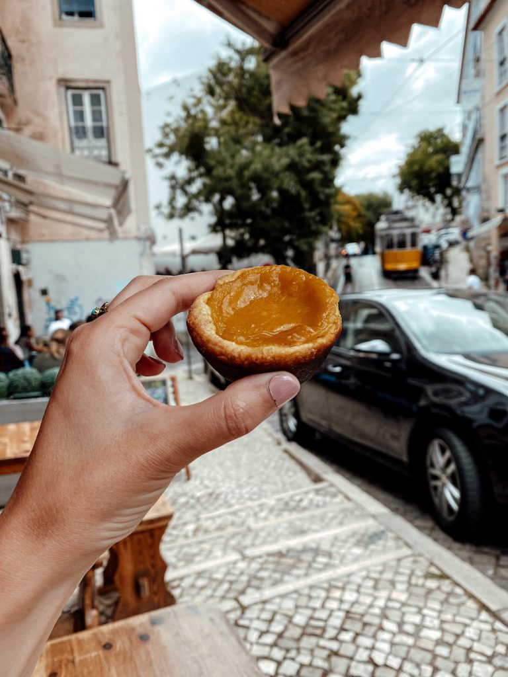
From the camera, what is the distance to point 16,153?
6.90 metres

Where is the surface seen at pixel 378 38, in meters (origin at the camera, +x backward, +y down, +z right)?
(-3.01, -1.74, 0.72)

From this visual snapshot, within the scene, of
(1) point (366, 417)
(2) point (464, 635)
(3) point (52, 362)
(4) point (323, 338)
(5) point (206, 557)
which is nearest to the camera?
(4) point (323, 338)

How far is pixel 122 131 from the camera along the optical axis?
14.6 m

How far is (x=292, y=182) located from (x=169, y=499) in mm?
16233

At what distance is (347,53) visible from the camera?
3.26 m

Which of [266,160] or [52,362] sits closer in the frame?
[52,362]

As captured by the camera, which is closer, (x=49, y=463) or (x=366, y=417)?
(x=49, y=463)

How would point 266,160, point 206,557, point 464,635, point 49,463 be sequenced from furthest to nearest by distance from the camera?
1. point 266,160
2. point 206,557
3. point 464,635
4. point 49,463

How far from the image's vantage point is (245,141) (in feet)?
66.4

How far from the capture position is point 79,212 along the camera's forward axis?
1045 centimetres

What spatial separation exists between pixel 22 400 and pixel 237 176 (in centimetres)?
1584

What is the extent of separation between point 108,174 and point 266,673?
7.13m

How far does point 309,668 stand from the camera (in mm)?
2756

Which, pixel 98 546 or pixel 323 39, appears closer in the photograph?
pixel 98 546

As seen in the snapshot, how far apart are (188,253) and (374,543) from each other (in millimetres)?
19229

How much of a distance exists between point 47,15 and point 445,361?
1261 centimetres

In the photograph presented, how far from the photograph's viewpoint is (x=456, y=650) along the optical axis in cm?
278

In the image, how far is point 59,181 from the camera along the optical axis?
837 centimetres

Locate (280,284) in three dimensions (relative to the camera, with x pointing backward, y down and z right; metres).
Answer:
(-1.65, -0.17, 0.08)

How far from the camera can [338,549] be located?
3.90 m

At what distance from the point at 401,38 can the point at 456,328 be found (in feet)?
9.16

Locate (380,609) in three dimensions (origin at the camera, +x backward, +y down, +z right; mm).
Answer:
(-3170, 1650, 770)
